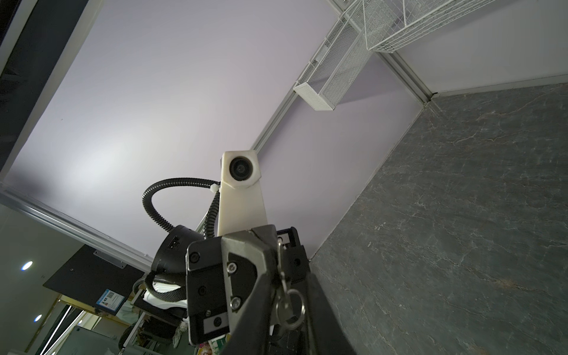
- how far apart the key at (282,277) and pixel (149,63)
Answer in cm.
- Around 71.3cm.
- The key at (282,277) is it farther from camera than pixel (486,34)? (yes/no)
- No.
- What's the depth of pixel (145,221) in this frame in cm?
- Around 67.0cm.
- Of the two, pixel (512,157) and pixel (149,63), which one is farther back?
- Pixel (149,63).
